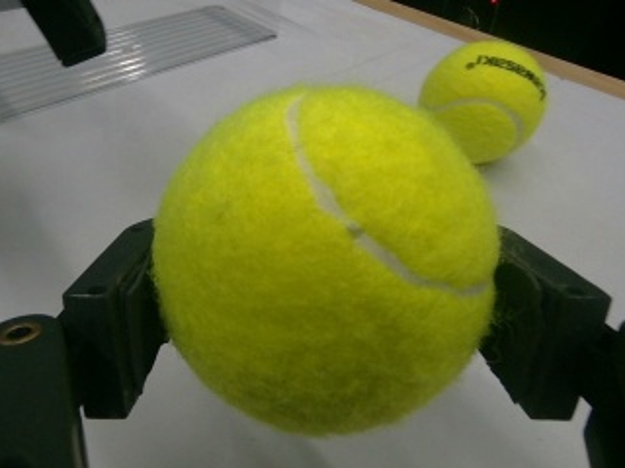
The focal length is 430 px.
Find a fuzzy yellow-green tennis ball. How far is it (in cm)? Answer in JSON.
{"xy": [327, 240], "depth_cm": 4.7}
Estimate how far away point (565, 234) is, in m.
0.215
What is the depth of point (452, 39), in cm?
39.9
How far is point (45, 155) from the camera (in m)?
0.237
